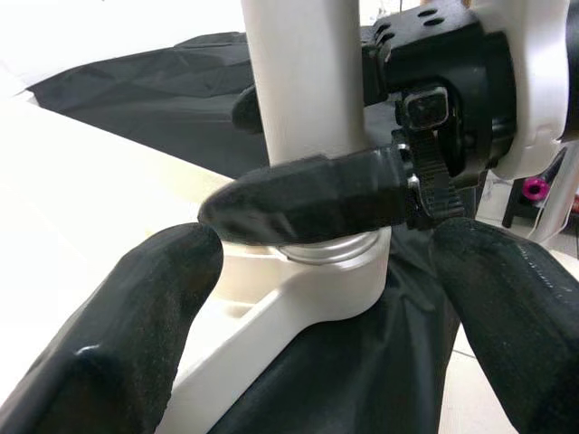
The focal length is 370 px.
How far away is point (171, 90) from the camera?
0.447m

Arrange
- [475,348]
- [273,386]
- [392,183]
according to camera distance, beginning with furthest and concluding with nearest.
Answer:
[273,386]
[392,183]
[475,348]

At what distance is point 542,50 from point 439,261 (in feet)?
0.201

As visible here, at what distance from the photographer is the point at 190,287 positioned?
0.082 meters

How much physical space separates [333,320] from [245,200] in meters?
0.090

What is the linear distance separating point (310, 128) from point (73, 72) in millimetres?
555

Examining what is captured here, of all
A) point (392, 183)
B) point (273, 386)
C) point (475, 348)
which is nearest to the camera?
point (475, 348)

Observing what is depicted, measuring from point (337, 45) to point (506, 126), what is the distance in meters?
0.056

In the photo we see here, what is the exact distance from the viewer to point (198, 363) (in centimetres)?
11.6

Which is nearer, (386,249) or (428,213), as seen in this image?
(428,213)

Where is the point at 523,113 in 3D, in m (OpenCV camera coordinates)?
(0.065, -0.028, 0.101)

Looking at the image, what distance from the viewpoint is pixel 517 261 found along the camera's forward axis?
67 millimetres

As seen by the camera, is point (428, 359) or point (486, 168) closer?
point (486, 168)

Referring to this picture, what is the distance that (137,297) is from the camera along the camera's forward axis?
0.205 ft

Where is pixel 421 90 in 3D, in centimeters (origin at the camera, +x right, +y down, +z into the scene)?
(3.7, -3.6, 10.6)

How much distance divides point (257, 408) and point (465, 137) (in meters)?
0.123

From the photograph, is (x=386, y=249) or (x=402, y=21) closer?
(x=402, y=21)

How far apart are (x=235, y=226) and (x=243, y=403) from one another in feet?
0.239

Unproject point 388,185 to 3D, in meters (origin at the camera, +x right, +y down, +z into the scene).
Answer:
(0.026, -0.008, 0.099)

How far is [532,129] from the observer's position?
10.2 cm

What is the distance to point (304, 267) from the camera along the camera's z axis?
159mm

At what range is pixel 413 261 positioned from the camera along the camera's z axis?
0.652 ft

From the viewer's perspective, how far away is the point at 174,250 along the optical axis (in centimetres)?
7.8
